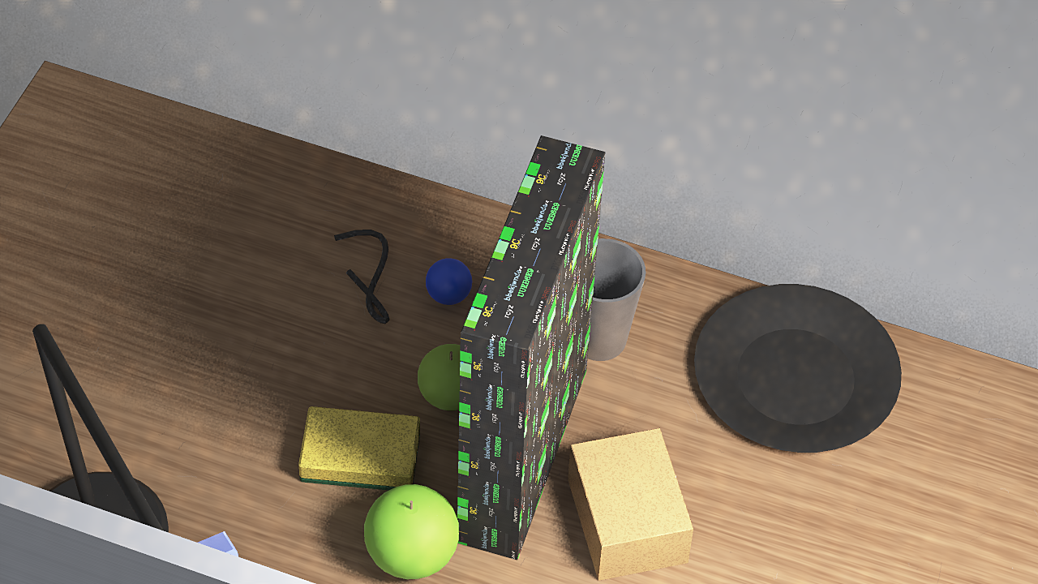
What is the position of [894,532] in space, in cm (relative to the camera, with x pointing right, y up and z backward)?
(32.6, -20.9, -218.5)

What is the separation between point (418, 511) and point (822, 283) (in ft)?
3.712

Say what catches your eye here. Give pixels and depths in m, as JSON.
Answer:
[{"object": "sponge", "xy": [358, 448], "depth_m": 2.190}, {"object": "box", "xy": [527, 345], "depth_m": 1.914}]

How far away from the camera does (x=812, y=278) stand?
3117 mm

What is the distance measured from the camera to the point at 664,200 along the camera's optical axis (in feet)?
10.452

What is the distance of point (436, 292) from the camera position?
7.528 feet

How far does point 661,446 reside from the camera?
2165mm

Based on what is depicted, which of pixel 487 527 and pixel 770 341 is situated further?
pixel 770 341

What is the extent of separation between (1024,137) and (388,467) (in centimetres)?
137.8

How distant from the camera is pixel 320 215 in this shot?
7.809 feet

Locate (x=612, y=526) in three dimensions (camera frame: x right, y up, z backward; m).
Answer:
(0.079, -0.196, -2.115)

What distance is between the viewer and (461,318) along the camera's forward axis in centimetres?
231.2

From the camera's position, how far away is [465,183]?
10.477 ft

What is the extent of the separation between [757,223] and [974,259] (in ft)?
0.899

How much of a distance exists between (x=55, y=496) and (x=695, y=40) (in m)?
1.855

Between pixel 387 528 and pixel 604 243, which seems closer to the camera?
pixel 387 528

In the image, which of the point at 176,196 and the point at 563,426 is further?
the point at 176,196

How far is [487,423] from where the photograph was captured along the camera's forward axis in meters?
2.007
